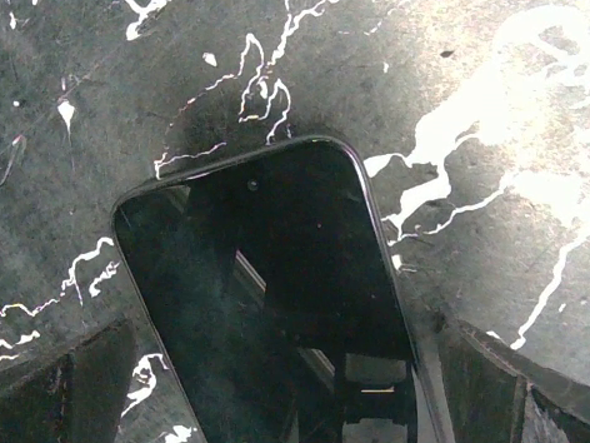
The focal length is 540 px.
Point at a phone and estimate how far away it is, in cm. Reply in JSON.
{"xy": [251, 242], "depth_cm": 14.3}
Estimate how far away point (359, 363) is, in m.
0.154
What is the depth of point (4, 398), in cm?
8.8
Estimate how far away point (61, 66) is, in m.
0.142
